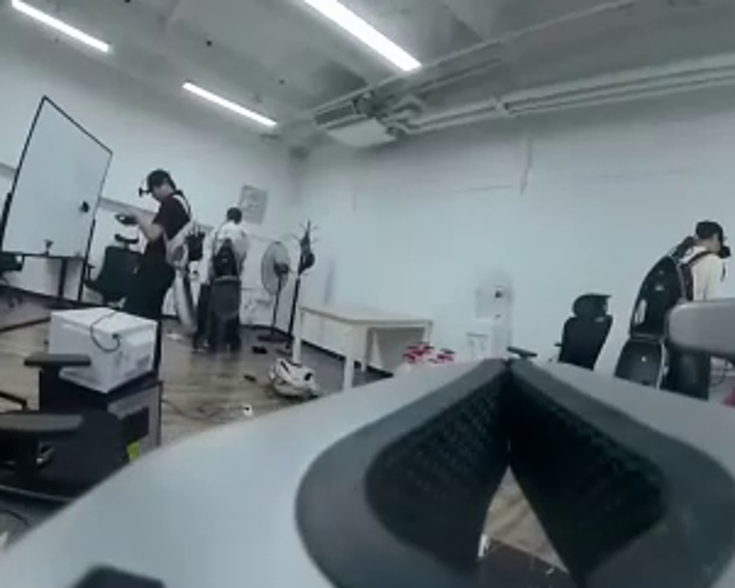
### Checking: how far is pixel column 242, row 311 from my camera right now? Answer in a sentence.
I'd estimate 591 cm.

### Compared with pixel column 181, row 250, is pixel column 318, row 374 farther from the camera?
Yes

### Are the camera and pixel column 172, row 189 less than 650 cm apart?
Yes

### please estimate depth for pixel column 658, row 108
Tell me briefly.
Close to 208 cm.

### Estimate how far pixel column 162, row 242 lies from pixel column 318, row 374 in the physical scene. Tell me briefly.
roughly 205 cm

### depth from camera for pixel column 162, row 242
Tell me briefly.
Roughly 275 cm from the viewpoint.

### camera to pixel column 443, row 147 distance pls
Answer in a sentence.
Pixel column 443, row 147 sits about 387 cm away.

